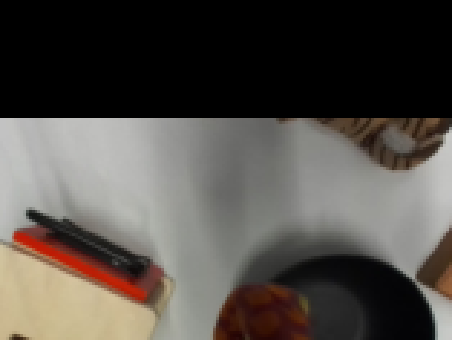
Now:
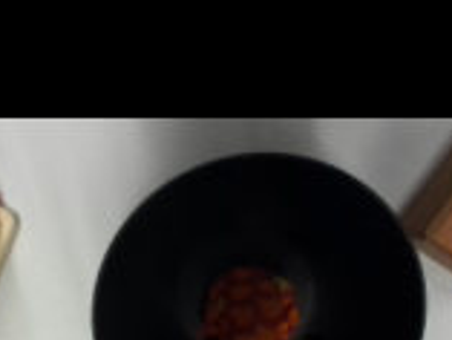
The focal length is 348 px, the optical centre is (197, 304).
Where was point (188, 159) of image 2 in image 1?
[280, 242]
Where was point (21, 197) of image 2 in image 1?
[176, 270]
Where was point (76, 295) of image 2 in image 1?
[207, 327]
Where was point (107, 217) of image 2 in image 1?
[229, 279]
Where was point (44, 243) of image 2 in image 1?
[189, 296]
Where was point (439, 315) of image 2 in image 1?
[449, 331]
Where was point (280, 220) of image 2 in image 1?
[341, 277]
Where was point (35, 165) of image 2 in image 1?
[185, 251]
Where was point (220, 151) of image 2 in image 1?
[301, 236]
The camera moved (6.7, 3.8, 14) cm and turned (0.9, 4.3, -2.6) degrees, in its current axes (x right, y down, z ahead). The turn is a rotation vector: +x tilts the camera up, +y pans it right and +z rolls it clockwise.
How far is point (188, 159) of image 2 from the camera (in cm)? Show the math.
In image 1: (280, 242)
Lens distortion: small
Corrected for the turn = (280, 242) rotated by (-0.9, -4.3, 2.6) degrees = (255, 252)
Shift in y = 252 - 159 = 93 px
Pixels from centre = 252 - 304 = -52 px
Depth = (focal length * move down - pixels from centre * move ahead) / shift = (348 * 3.8 - (-52) * 14) / 93 = (1322.4 - (-728)) / 93 = 2050.4 / 93 = 22.0 cm
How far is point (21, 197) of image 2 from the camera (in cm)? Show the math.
In image 1: (176, 270)
Lens distortion: small
Corrected for the turn = (176, 270) rotated by (-0.9, -4.3, 2.6) degrees = (151, 274)
Shift in x = 151 - 21 = 130 px
Pixels from centre = 151 - 197 = -46 px
Depth = (focal length * move right - pixels from centre * move ahead) / shift = (348 * 6.7 - (-46) * 14) / 130 = (2331.6 - (-644)) / 130 = 2975.6 / 130 = 22.9 cm
